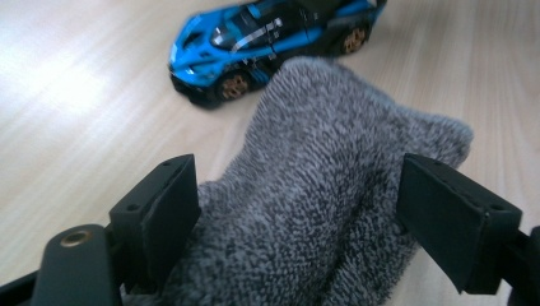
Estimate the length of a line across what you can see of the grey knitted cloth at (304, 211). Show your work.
Physical size ≈ 8.3 cm
Edges: (226, 169), (406, 266)
Size in the image = sqrt((406 - 226)^2 + (266 - 169)^2) = 204 px
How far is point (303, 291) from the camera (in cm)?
8.6
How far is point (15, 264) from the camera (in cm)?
13.1
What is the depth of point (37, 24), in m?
0.236
